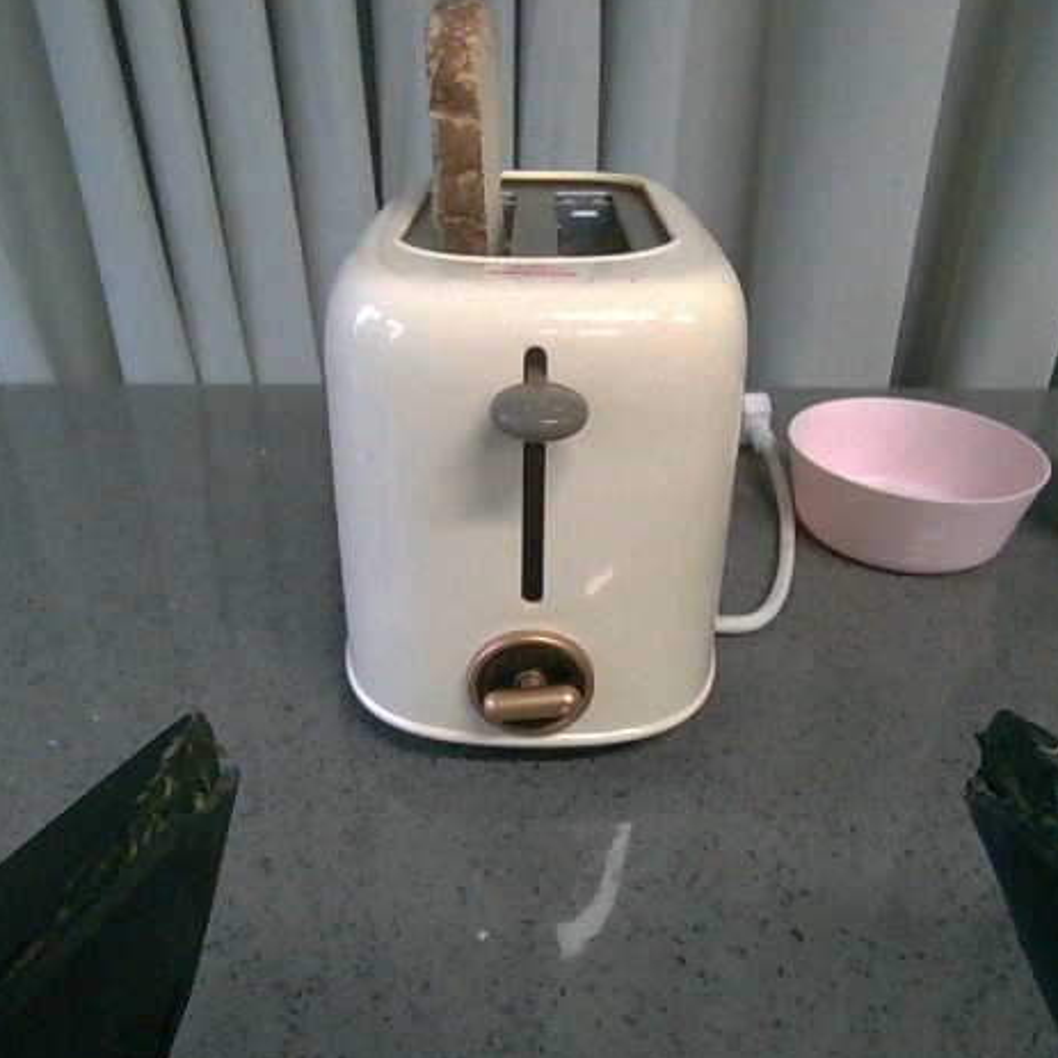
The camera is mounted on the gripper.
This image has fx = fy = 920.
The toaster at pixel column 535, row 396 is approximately 11.8cm in width.
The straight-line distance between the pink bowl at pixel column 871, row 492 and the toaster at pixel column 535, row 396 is 23.2cm.
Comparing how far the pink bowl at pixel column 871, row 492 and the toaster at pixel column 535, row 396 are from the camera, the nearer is the toaster.
